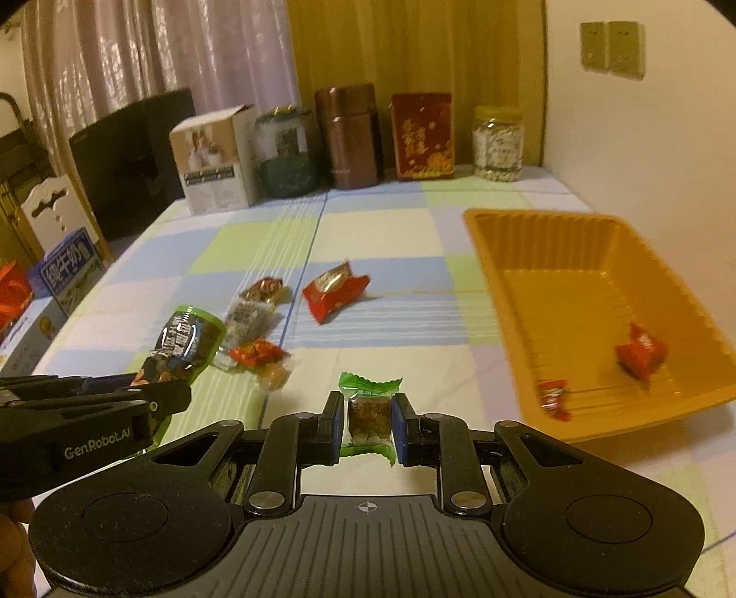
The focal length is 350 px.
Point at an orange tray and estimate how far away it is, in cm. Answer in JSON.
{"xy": [574, 257], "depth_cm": 34.7}
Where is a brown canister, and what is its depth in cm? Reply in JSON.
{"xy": [348, 138], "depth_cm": 54.4}
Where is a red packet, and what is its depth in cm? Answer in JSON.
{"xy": [333, 293], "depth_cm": 33.7}
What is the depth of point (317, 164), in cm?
59.3
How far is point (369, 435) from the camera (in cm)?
13.2
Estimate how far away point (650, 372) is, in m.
0.232
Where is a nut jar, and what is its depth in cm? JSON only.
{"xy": [500, 142], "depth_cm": 52.7}
